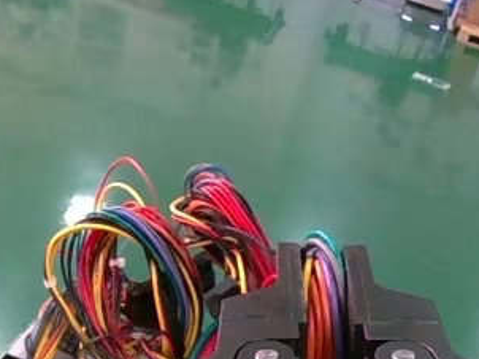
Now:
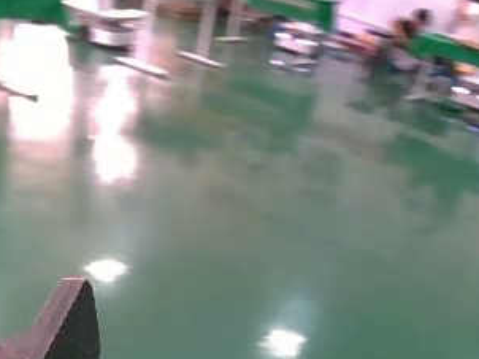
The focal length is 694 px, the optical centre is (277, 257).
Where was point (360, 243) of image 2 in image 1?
[139, 98]
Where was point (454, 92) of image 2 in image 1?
out of view
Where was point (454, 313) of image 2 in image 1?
[238, 160]
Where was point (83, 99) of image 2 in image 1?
out of view
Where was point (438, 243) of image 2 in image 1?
[220, 92]
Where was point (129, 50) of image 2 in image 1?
out of view
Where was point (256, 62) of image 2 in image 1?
out of view
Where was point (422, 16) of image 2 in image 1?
out of view
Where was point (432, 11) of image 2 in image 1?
out of view
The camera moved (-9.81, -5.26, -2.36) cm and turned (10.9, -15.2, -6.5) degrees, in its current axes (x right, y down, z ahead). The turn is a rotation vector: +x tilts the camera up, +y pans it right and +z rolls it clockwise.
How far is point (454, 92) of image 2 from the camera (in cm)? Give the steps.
Match in image 1: out of view, so can't triangulate
Estimated depth ~ 496.0 cm
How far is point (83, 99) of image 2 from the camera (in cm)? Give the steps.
Match in image 1: out of view, so can't triangulate
Estimated depth ~ 355.7 cm
